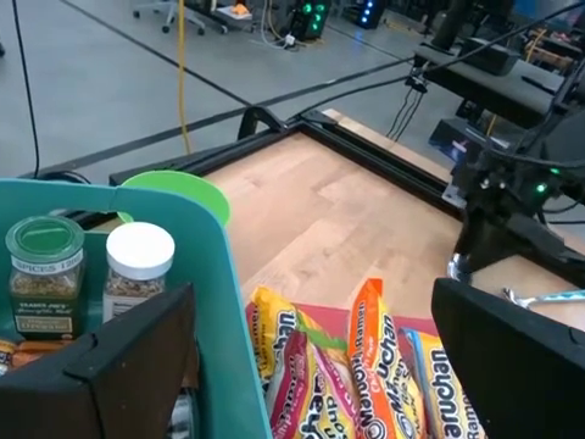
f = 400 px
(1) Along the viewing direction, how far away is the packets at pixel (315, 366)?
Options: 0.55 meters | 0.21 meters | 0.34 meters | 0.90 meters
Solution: 0.21 meters
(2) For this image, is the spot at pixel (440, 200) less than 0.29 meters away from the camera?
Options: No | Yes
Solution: No
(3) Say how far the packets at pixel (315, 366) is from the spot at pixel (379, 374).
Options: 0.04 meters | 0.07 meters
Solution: 0.07 meters
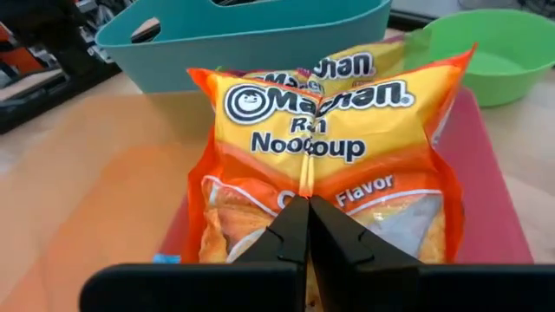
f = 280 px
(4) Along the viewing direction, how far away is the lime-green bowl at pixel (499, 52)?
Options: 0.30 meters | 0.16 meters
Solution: 0.30 meters
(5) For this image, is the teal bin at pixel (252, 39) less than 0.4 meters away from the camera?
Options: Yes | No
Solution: Yes
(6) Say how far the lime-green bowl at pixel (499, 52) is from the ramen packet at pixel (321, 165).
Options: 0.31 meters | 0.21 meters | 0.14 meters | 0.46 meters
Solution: 0.31 meters
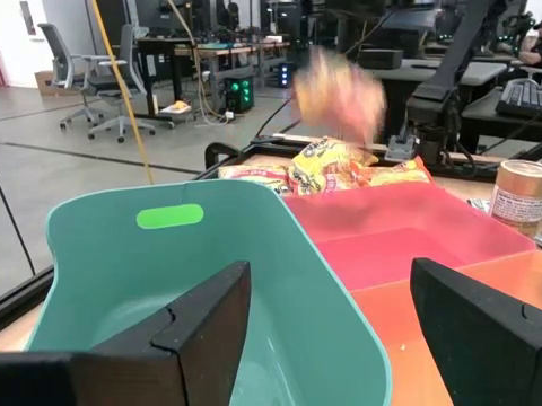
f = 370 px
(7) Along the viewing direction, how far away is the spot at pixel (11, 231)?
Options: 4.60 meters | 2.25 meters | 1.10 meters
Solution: 2.25 meters
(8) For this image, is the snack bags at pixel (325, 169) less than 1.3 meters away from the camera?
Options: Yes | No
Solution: Yes
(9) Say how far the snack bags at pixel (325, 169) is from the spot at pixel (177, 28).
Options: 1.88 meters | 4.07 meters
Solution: 4.07 meters
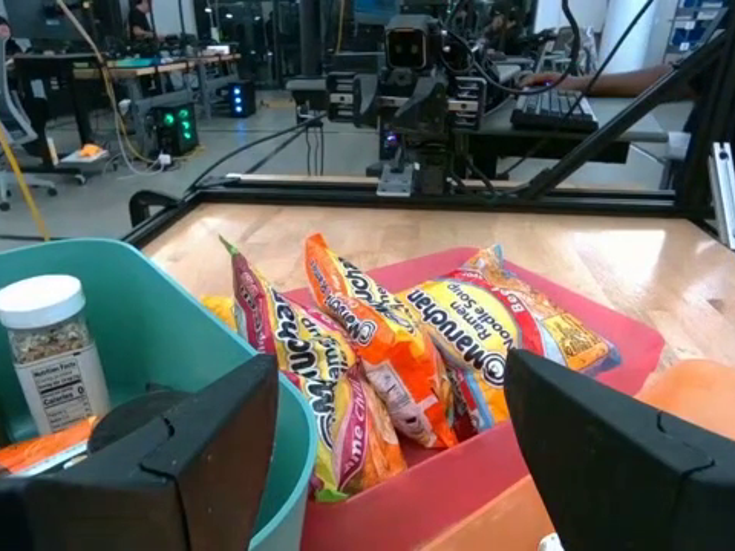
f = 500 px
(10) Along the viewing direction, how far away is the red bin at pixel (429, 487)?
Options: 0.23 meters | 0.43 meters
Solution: 0.23 meters
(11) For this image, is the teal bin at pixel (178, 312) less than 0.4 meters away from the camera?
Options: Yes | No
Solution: Yes
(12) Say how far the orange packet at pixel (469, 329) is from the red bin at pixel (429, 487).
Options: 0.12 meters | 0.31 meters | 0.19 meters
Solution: 0.12 meters
